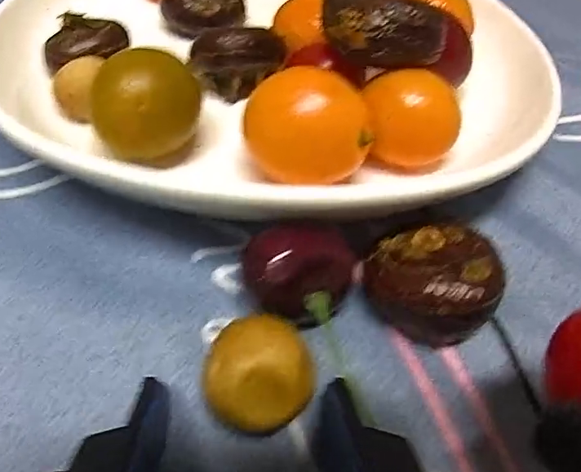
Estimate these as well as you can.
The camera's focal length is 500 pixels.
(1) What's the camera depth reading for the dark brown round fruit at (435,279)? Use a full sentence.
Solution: Along the camera's viewing axis, the dark brown round fruit at (435,279) is 12.8 centimetres out.
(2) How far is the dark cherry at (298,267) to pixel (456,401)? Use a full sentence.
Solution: The segment joining the dark cherry at (298,267) and pixel (456,401) has a length of 5.8 centimetres.
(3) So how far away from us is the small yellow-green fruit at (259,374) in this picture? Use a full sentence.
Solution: The estimated depth of the small yellow-green fruit at (259,374) from the camera is 10.7 centimetres.
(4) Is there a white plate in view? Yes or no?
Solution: Yes
